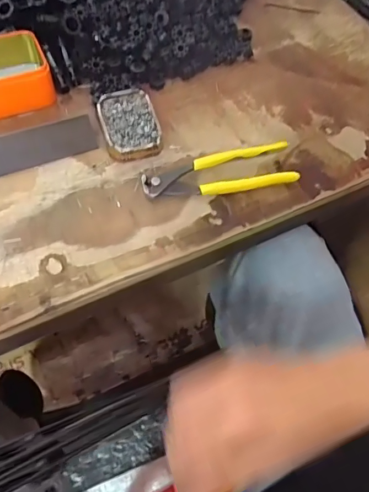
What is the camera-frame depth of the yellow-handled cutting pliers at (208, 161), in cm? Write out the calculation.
Opposite edges: (142, 187), (287, 144)
Real size parallel to the image plane ≈ 16.4 cm
Apparent size = √((287 − 142)² + (187 − 144)²) = 151 px
Focal length ≈ 430 px
Depth = focal length × real size ÷ apparent size = 430 × 16.4 ÷ 151 = 46.7 cm
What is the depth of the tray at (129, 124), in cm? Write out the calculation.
Opposite edges: (120, 90), (139, 159)
Real size parallel to the image plane ≈ 8.0 cm
Apparent size = √((139 − 120)² + (159 − 90)²) = 72 px
Depth = focal length × real size ÷ apparent size = 430 × 8.0 ÷ 72 = 47.8 cm
